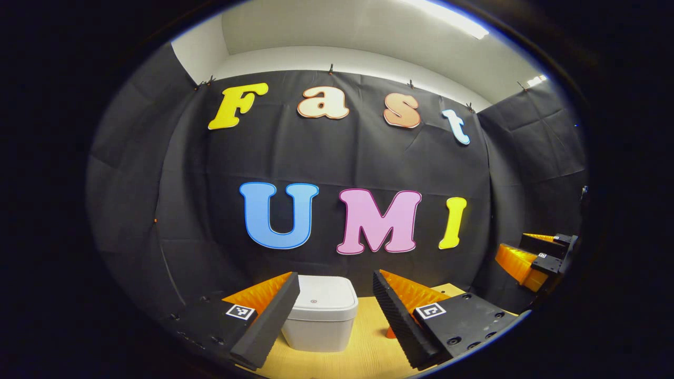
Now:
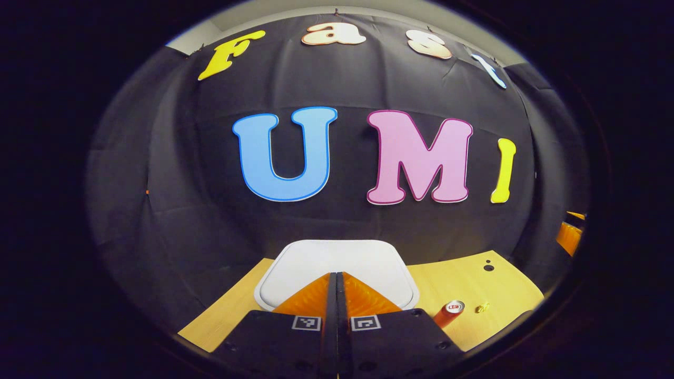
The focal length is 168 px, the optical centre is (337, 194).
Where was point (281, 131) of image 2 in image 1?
[277, 198]
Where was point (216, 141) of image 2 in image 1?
[225, 195]
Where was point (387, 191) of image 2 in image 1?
[350, 246]
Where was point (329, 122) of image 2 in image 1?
[312, 196]
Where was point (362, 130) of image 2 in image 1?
[335, 202]
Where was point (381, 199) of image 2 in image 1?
[346, 251]
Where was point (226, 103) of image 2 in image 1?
[234, 164]
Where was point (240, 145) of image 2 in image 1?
[245, 204]
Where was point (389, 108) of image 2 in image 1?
[355, 186]
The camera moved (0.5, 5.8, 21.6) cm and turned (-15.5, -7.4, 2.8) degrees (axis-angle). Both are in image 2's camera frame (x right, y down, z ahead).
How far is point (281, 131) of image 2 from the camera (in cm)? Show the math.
Same point in image 1: (277, 198)
Lens distortion: too large to triangulate
Estimated depth ≈ 43.7 cm
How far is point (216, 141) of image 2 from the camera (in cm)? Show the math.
Same point in image 1: (225, 195)
Lens distortion: too large to triangulate
Estimated depth ≈ 45.2 cm
